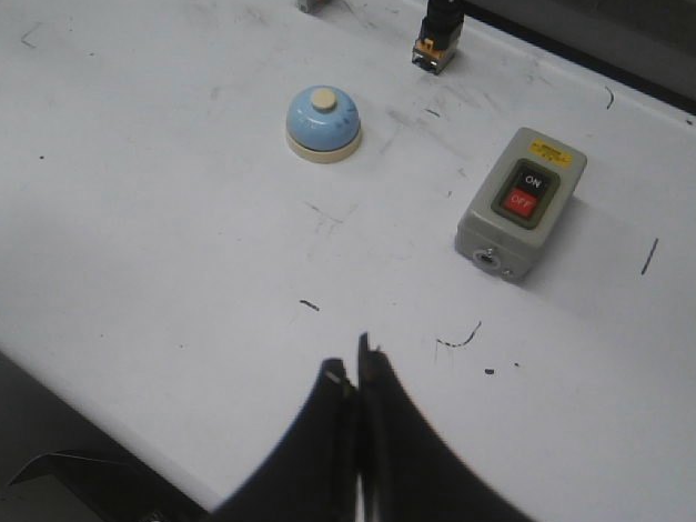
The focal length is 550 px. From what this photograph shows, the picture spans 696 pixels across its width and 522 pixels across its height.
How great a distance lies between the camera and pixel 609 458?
0.35 m

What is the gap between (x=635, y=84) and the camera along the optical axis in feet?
1.65

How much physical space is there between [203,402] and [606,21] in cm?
45.1

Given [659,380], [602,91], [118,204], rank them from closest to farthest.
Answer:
[659,380]
[118,204]
[602,91]

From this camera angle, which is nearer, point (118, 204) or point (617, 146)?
point (118, 204)

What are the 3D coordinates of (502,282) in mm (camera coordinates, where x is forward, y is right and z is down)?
(403, 113, 16)

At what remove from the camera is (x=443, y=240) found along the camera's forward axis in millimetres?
417

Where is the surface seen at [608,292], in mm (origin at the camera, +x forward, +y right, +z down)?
(404, 191, 23)

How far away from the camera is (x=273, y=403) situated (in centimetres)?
35.2

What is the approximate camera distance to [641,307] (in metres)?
0.40

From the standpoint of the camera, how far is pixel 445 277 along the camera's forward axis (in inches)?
15.85

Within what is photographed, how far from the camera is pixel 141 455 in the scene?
0.33 meters

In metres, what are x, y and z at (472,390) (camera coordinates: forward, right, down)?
(0.364, 0.082, 0.085)

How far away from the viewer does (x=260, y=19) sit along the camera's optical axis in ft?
1.71

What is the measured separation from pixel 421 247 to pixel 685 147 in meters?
0.26

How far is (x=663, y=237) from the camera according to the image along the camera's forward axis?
0.43 meters

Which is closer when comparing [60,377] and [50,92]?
[60,377]

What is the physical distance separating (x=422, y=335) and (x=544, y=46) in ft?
1.06

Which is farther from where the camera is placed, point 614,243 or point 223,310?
point 614,243

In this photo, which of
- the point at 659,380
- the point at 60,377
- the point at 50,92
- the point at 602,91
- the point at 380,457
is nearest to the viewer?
the point at 380,457

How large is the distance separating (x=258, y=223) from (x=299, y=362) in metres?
0.11

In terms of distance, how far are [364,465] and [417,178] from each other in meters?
0.36

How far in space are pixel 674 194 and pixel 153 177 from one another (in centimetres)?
41.9
